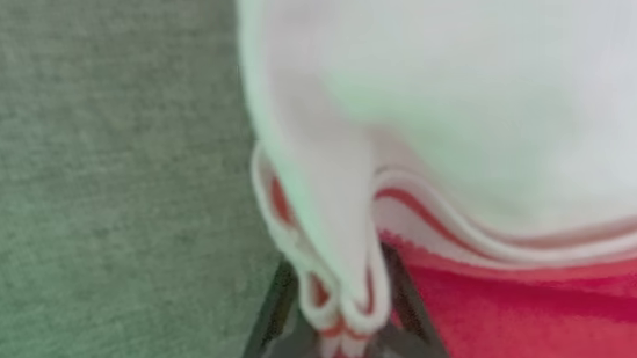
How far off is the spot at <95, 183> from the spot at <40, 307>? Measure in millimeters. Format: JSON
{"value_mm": 19}
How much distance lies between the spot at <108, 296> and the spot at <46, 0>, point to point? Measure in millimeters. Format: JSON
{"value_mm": 37}
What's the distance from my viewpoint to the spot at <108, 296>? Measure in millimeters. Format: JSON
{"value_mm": 75}
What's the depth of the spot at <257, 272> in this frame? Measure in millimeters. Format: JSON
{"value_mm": 77}
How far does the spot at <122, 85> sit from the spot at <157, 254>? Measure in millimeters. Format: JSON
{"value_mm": 22}
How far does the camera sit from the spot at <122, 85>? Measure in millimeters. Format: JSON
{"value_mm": 68}
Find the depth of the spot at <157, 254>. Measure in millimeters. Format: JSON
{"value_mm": 74}
